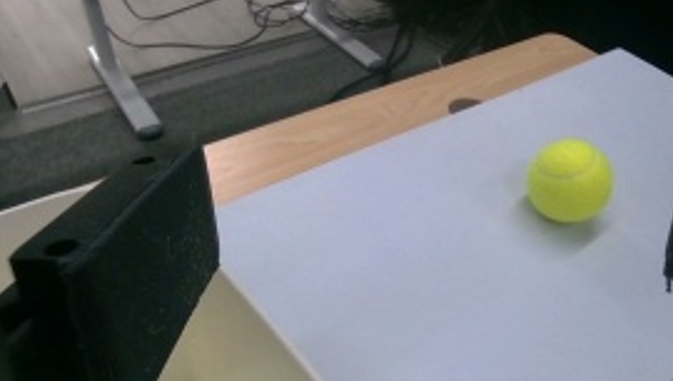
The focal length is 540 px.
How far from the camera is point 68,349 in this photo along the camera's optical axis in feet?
0.231

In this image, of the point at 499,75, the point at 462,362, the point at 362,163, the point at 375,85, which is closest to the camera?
the point at 462,362

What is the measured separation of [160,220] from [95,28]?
179.8 cm

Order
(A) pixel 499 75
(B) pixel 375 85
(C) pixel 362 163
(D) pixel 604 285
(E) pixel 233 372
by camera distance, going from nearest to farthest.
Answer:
(E) pixel 233 372
(D) pixel 604 285
(C) pixel 362 163
(A) pixel 499 75
(B) pixel 375 85

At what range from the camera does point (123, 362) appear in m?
0.075

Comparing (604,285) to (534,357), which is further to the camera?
(604,285)

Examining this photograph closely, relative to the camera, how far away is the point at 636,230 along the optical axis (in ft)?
1.369

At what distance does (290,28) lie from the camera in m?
2.133

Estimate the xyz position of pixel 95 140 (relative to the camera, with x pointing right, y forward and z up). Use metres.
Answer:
(-0.645, 1.572, 0.133)

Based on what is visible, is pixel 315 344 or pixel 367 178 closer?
pixel 315 344

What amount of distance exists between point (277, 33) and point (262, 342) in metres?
2.017

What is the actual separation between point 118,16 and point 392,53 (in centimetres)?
101.9

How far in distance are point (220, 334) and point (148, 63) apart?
5.957ft

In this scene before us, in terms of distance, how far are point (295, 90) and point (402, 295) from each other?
1504 millimetres

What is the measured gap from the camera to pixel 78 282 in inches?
2.67

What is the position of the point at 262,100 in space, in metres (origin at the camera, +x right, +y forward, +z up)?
(-0.223, 1.758, 0.280)

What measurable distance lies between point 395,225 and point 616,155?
0.246m

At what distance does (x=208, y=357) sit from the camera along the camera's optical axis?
27.3 centimetres

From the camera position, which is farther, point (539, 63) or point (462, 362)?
point (539, 63)

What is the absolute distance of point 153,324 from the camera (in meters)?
0.083

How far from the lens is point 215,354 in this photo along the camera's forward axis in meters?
0.258

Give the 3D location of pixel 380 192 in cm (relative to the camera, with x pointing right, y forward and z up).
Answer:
(3.7, 44.4, -0.2)

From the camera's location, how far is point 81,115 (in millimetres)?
1654
